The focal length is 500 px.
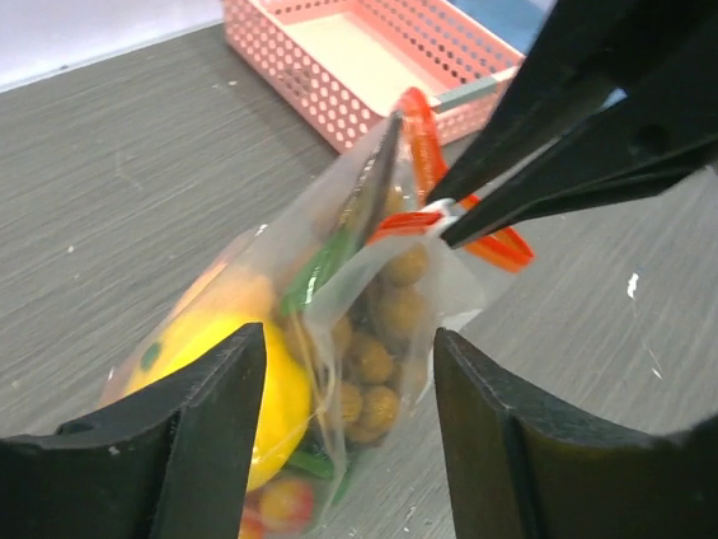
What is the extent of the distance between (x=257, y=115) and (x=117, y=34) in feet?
0.65

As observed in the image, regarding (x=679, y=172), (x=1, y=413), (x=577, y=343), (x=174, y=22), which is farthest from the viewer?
(x=174, y=22)

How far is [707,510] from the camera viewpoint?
0.130 ft

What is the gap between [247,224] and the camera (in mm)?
429

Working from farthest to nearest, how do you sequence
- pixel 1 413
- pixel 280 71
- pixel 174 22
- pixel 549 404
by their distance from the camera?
pixel 174 22
pixel 280 71
pixel 1 413
pixel 549 404

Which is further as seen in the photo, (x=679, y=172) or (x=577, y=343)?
(x=577, y=343)

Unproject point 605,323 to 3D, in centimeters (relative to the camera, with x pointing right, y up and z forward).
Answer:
(21.4, -4.7, 43.2)

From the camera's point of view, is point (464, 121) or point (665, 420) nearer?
point (665, 420)

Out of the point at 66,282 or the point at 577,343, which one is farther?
the point at 577,343

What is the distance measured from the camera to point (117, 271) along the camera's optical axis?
379mm

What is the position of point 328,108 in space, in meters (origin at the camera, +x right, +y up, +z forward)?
(-0.029, 0.153, 0.476)

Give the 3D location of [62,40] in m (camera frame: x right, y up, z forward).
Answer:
(-0.312, 0.242, 0.522)

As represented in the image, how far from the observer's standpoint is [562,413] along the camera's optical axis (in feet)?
0.27

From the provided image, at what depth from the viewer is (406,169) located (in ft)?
0.66

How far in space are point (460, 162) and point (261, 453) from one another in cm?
13.4

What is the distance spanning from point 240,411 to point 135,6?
1.950ft

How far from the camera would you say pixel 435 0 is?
1.881ft

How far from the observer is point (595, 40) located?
12.0 cm

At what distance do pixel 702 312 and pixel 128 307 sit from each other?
1.631 feet

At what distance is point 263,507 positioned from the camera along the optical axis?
0.710 feet

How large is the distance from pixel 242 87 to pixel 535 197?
47.0cm

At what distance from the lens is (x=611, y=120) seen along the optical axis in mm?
124
